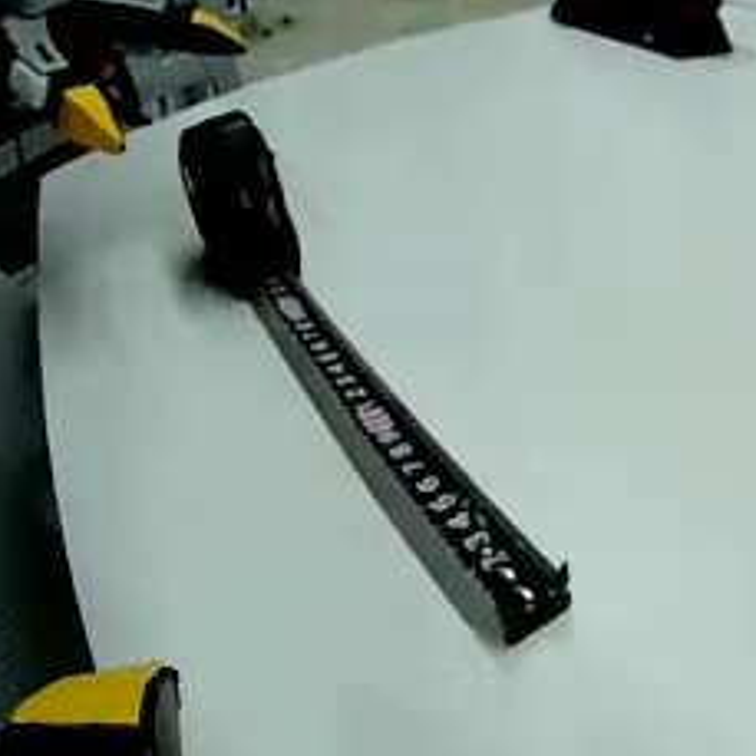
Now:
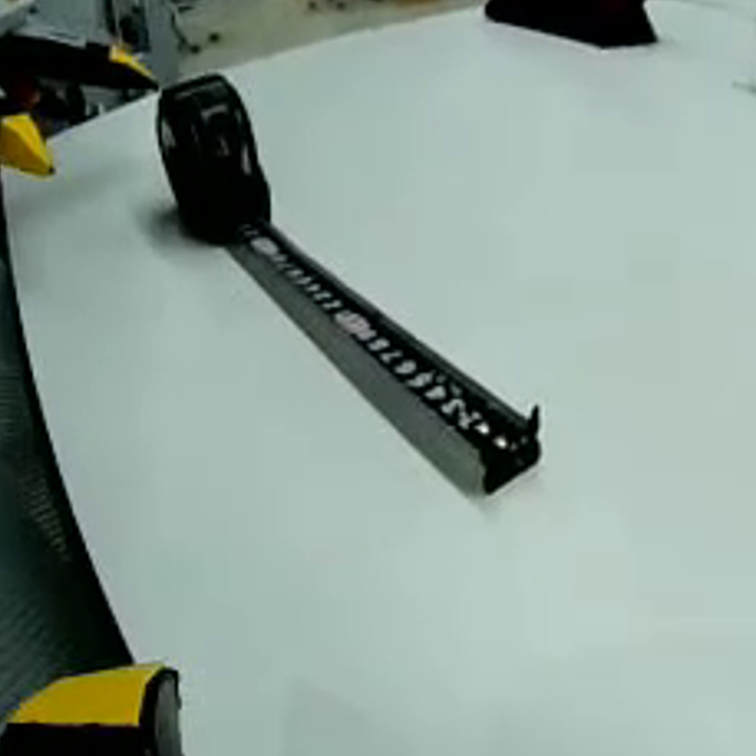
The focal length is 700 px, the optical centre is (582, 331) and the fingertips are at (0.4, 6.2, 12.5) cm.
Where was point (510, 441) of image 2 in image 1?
[536, 591]
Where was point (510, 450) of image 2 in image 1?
[535, 602]
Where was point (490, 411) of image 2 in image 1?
[517, 551]
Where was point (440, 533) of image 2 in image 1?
[455, 687]
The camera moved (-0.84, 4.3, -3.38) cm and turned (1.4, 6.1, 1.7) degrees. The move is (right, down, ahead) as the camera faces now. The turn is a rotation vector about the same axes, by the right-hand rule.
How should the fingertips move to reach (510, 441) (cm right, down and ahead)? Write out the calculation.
Same point in image 1: (536, 591)
Lens distortion: small
With the camera's turn undone = (536, 591) rotated by (-1.4, -6.1, -1.7) degrees = (468, 616)
Shift in y = 616 - 441 = 175 px
Pixels from centre = 616 - 331 = 285 px
Depth = (focal length · move down - pixels from centre · move ahead) / shift = (700 · 4.3 - 285 · (-3.38)) / 175 = (3010 - (-963.3)) / 175 = 3973.3 / 175 = 22.7 cm
Right of the camera = (x - centre x) · depth / focal length = (510 - 582) · 22.7 / 700 = -2.3 cm
Down from the camera = (y - centre y) · depth / focal length = (441 - 331) · 22.7 / 700 = 3.6 cm
Offset = (right, down, depth) - fingertips = (-2.3, 3.6, 22.7) - (0.4, 6.2, 12.5) = (-2.7, -2.6, 10.2) cm
Between the fingers? no
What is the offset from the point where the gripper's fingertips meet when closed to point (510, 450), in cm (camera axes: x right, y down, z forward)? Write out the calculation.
Same point in image 1: (535, 602)
Lens distortion: small
With the camera's turn undone = (535, 602) rotated by (-1.4, -6.1, -1.7) degrees = (467, 628)
Shift in y = 628 - 450 = 178 px
Pixels from centre = 628 - 331 = 297 px
Depth = (focal length · move down - pixels from centre · move ahead) / shift = (700 · 4.3 - 297 · (-3.38)) / 178 = (3010 - (-1003.86)) / 178 = 4013.86 / 178 = 22.5 cm
Right of the camera = (x - centre x) · depth / focal length = (510 - 582) · 22.5 / 700 = -2.3 cm
Down from the camera = (y - centre y) · depth / focal length = (450 - 331) · 22.5 / 700 = 3.8 cm
Offset = (right, down, depth) - fingertips = (-2.3, 3.8, 22.5) - (0.4, 6.2, 12.5) = (-2.7, -2.4, 10.0) cm
Between the fingers? no
